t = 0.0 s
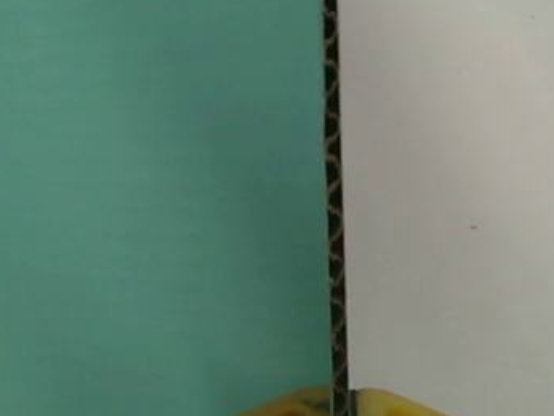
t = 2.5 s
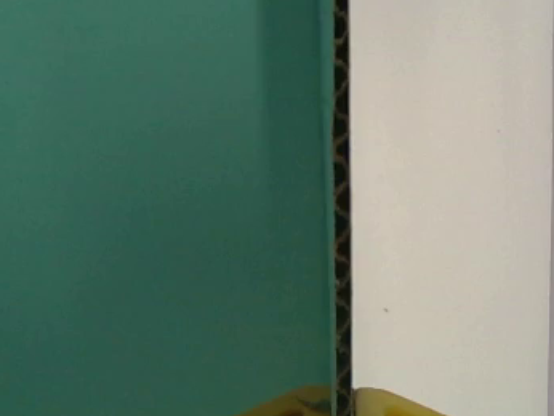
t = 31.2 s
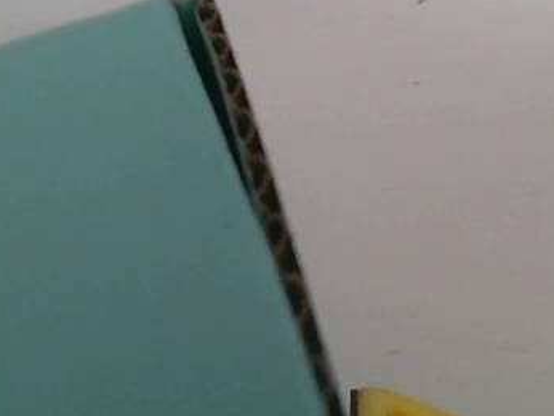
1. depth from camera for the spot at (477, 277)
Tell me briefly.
13.4 cm from the camera.
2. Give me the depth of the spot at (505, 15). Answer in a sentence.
Its depth is about 15.1 cm.
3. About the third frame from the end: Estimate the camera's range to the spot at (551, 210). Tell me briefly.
32.5 cm, roughly.
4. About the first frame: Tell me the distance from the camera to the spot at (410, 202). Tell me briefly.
About 28.9 cm from the camera.
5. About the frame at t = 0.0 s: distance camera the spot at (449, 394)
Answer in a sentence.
It's about 26.5 cm away.
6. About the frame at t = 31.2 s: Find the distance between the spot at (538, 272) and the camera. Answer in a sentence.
That's 13.3 cm.
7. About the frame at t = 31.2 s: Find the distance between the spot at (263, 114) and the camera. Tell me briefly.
Around 14.8 cm.
